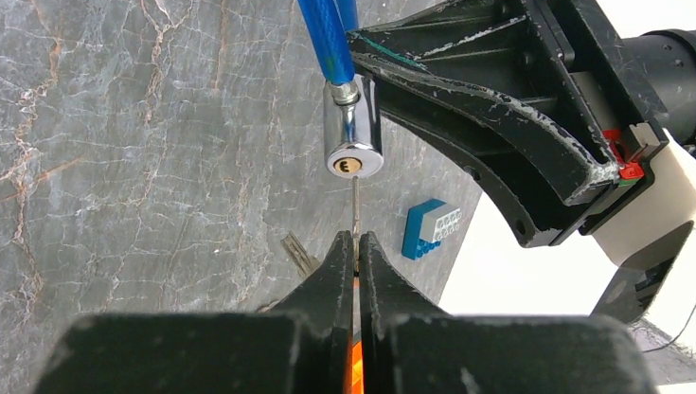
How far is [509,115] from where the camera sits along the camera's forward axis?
149mm

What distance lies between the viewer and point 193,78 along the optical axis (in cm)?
24.4

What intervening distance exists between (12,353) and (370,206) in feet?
0.990

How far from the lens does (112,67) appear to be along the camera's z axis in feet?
0.690

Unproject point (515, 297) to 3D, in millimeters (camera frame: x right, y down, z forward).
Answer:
(269, 162, 648)

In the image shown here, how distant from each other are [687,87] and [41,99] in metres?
0.275

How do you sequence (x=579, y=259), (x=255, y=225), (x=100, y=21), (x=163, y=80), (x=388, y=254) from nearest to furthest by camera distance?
1. (x=100, y=21)
2. (x=163, y=80)
3. (x=255, y=225)
4. (x=388, y=254)
5. (x=579, y=259)

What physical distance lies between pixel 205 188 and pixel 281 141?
68mm

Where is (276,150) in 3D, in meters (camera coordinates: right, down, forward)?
(-0.054, -0.035, 0.310)

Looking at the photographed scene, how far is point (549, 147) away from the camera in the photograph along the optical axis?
0.140 m

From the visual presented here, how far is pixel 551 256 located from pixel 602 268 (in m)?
0.071

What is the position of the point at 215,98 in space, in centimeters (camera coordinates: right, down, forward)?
(-8.3, -6.2, 25.9)

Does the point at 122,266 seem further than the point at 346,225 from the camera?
No

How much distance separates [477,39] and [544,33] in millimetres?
26

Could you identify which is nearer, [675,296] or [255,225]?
[675,296]

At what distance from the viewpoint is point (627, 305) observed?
12.4 cm

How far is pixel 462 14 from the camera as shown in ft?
0.594

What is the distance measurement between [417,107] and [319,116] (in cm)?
16.0

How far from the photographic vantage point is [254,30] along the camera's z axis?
26.4cm

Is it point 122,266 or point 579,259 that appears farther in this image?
point 579,259

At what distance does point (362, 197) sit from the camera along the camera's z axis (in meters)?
0.416

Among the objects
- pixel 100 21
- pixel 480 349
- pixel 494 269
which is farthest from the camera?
pixel 494 269

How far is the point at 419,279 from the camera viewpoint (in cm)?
59.5
